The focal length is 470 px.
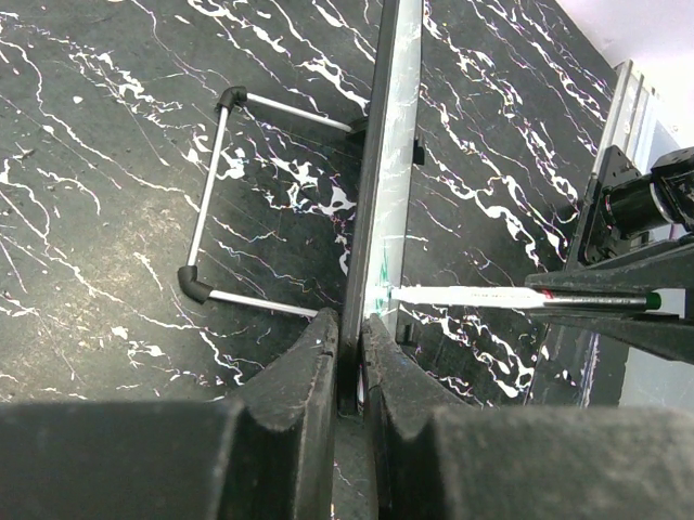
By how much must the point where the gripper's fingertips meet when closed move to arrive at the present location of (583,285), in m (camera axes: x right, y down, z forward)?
(0.108, -0.008, 0.063)

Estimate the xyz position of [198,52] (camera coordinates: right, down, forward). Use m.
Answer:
(-0.107, -0.150, 0.340)

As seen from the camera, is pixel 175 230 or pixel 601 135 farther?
pixel 601 135

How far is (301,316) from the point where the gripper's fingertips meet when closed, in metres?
0.181

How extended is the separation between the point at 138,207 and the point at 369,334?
225mm

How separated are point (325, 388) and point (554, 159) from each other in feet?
1.721

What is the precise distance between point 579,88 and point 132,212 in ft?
1.882

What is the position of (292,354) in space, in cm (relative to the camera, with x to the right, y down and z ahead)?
(-1.2, 2.1, 10.2)

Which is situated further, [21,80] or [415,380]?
[21,80]

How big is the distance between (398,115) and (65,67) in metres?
0.236

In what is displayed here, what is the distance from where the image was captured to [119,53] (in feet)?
1.018

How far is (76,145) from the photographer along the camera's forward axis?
28.3cm

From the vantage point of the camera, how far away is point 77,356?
10.02 inches

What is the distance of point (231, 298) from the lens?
11.88 inches

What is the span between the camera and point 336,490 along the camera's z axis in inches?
12.07

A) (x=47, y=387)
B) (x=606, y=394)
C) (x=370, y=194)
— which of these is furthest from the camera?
(x=606, y=394)

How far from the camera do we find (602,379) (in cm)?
47.1

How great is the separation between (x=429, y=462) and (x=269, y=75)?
374 millimetres

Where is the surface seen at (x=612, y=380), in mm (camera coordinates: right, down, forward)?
(277, 126, 479)

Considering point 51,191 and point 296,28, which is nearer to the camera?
point 51,191

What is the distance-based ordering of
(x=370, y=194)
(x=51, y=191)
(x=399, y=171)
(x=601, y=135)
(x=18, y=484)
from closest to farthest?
(x=18, y=484), (x=370, y=194), (x=399, y=171), (x=51, y=191), (x=601, y=135)

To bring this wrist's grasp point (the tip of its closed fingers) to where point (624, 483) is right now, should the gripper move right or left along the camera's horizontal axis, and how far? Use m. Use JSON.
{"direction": "right", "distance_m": 0.017}

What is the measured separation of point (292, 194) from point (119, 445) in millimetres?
323

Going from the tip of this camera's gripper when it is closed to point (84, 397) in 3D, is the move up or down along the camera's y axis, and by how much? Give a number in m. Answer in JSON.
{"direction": "down", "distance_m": 0.054}

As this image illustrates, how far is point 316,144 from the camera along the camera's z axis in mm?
370

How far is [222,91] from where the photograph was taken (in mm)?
341

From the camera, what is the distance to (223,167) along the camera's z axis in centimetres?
32.6
